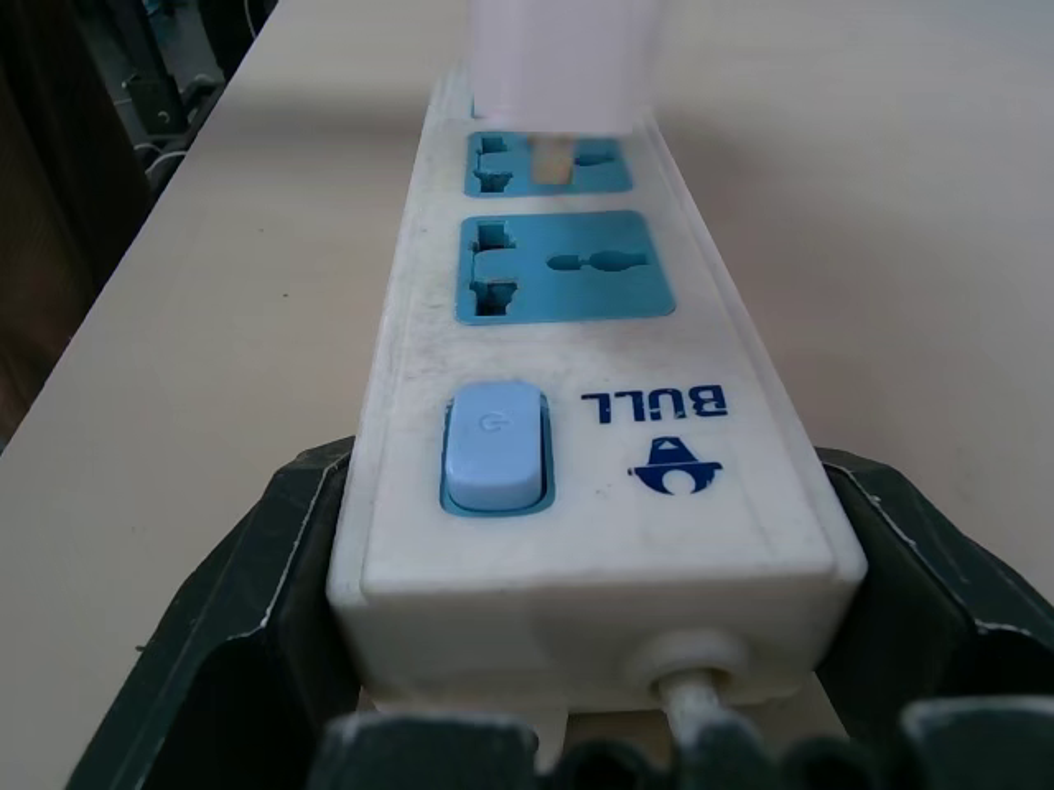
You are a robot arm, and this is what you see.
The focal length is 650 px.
- What does the power strip at (590, 511) measure across? In mm, please. Tell me briefly.
- It's about 57 millimetres across.
- What would you say the width of the blue button at (491, 464) is? In mm, please. Tell me briefly.
- roughly 10 millimetres
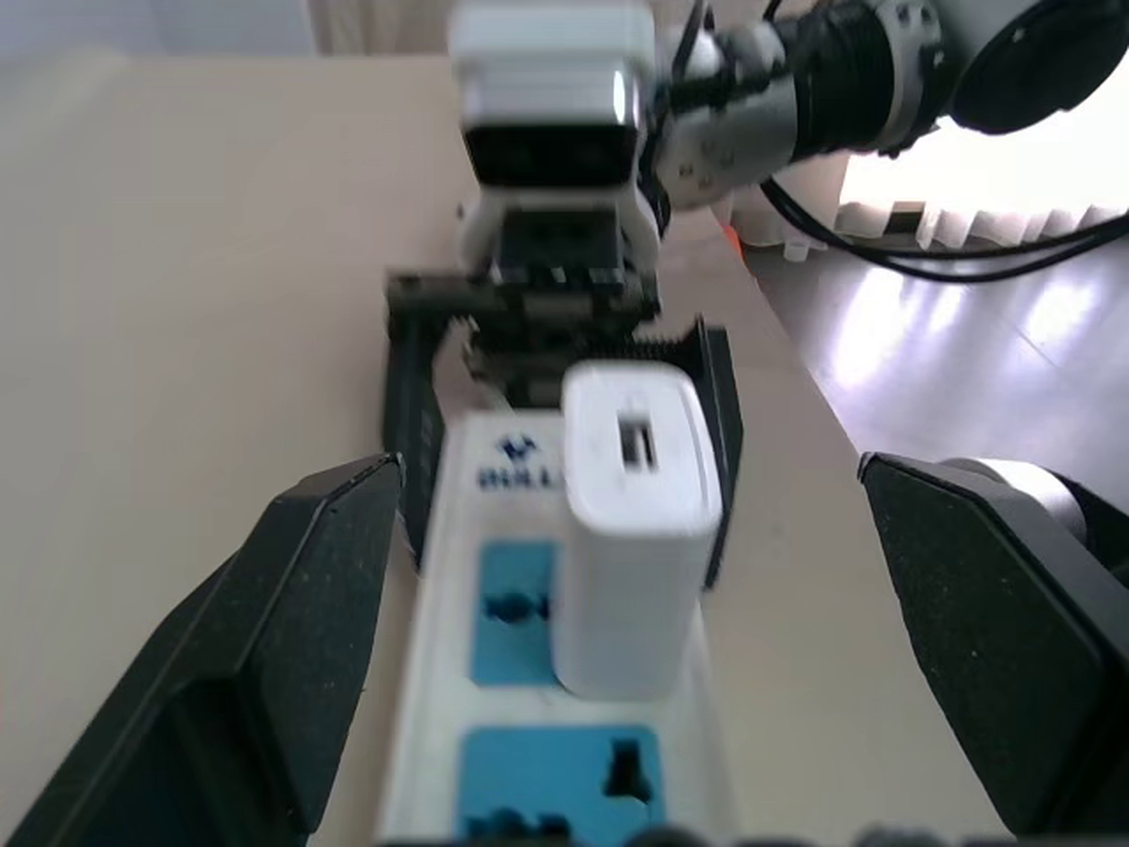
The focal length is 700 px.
- What does the white charger at (641, 472) measure across? In mm, please. Tell me briefly.
- It's about 24 millimetres across.
